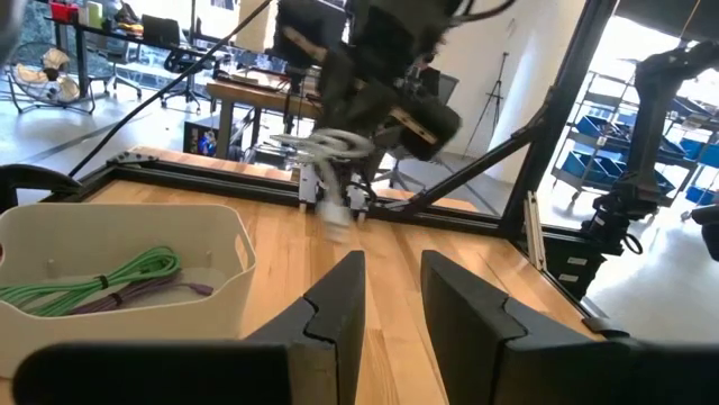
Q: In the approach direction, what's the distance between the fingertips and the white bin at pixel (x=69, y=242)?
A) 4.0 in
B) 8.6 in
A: B
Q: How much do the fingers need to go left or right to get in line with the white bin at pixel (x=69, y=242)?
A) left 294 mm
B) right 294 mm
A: A
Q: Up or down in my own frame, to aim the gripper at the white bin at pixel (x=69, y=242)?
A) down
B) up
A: A
